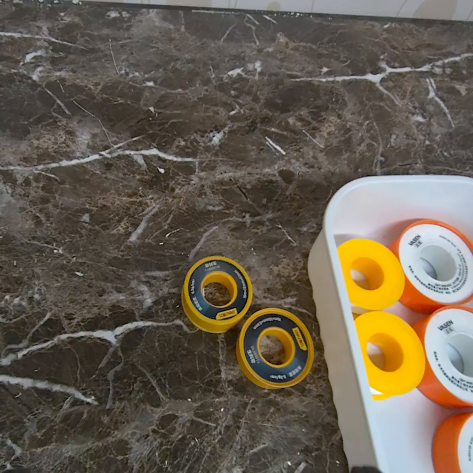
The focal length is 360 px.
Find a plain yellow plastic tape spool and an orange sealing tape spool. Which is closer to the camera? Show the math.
Plain yellow plastic tape spool: at (363, 255), depth ~ 28.8 cm
Orange sealing tape spool: at (469, 377), depth ~ 26.0 cm
Comparison: 26.0 < 28.8
Closer: orange sealing tape spool
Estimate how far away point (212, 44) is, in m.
0.409
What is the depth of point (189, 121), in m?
0.364
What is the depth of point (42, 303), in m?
0.283
